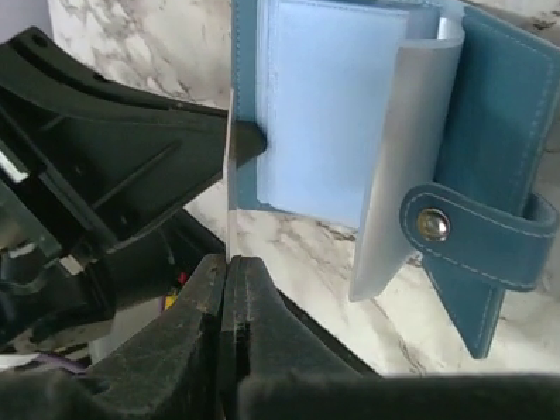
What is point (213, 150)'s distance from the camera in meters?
0.263

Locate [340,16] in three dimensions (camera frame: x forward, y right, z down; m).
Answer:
(0.213, 0.021, -0.068)

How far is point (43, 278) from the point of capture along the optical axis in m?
0.407

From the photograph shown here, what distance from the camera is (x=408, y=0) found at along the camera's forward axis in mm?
208

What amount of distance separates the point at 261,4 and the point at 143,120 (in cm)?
6.9

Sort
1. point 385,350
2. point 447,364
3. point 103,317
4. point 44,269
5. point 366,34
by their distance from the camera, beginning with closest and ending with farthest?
1. point 366,34
2. point 447,364
3. point 385,350
4. point 44,269
5. point 103,317

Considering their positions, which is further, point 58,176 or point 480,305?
point 58,176

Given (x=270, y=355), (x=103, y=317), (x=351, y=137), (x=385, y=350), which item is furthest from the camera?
(x=103, y=317)

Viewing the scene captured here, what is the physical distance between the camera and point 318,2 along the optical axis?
0.216m

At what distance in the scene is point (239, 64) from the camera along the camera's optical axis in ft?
0.815

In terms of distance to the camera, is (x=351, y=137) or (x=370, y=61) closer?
(x=370, y=61)

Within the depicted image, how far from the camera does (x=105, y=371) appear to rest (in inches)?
3.11

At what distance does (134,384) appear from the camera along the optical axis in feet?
0.240

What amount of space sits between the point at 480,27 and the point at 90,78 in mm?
172

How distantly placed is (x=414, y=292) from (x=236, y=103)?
0.380 feet

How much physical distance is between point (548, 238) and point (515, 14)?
3.16 inches

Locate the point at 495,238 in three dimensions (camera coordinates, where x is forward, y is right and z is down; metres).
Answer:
(0.162, 0.056, 0.007)

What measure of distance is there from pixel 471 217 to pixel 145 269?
13.46 inches

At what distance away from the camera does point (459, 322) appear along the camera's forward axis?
0.210 metres

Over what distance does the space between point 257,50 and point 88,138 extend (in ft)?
0.271

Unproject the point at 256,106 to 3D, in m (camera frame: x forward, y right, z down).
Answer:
(0.253, -0.010, -0.043)

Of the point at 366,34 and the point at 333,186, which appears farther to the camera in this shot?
the point at 333,186

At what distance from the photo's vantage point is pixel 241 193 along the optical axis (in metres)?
0.279
